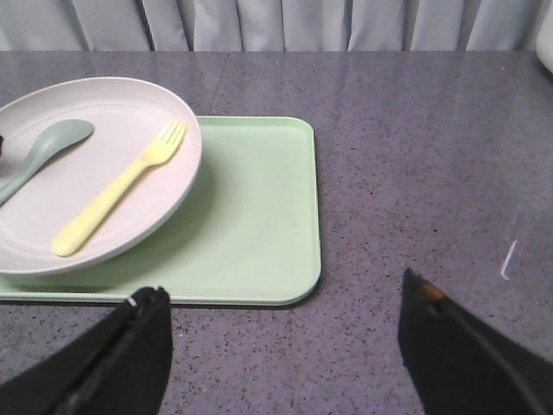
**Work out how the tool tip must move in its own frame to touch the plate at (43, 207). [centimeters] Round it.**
Left by 22 centimeters / down by 8 centimeters / forward by 27 centimeters.

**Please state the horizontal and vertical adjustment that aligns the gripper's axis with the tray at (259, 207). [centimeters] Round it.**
Left by 2 centimeters / down by 8 centimeters.

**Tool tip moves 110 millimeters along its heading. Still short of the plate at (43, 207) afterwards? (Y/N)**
Y.

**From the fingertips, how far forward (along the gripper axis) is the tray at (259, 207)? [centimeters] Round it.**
28 centimeters.

